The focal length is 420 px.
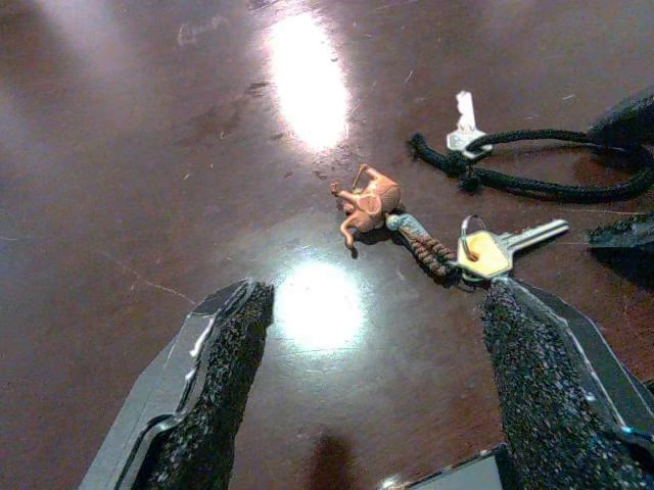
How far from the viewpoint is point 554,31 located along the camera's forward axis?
0.856 ft

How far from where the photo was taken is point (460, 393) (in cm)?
13.9

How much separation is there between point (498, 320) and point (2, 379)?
0.201 metres

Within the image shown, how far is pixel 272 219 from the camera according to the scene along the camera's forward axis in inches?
8.05

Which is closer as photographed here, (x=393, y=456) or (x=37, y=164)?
(x=393, y=456)

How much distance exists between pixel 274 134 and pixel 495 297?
17.1 cm

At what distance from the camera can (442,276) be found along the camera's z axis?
0.169 metres

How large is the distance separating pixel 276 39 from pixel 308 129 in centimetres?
10.5

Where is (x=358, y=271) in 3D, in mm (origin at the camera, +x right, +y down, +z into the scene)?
(12, 11, 179)

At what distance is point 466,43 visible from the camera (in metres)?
0.265

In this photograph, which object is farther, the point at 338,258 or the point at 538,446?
the point at 338,258

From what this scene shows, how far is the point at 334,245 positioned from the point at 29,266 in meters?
0.157

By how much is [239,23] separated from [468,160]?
0.220m

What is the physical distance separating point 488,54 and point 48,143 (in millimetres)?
286

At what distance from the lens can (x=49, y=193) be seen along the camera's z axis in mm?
239

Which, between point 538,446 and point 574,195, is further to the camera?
point 574,195

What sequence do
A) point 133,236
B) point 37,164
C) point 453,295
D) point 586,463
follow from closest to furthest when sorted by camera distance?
point 586,463 < point 453,295 < point 133,236 < point 37,164

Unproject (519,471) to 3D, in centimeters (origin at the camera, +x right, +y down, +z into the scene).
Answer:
(3.9, 4.7, 8.7)

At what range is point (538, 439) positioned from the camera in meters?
0.079

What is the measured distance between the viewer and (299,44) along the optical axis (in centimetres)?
29.0

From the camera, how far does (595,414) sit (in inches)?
2.58

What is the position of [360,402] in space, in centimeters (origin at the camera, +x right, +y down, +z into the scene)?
(1.0, 5.5, 14.4)

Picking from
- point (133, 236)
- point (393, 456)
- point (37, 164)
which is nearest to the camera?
point (393, 456)
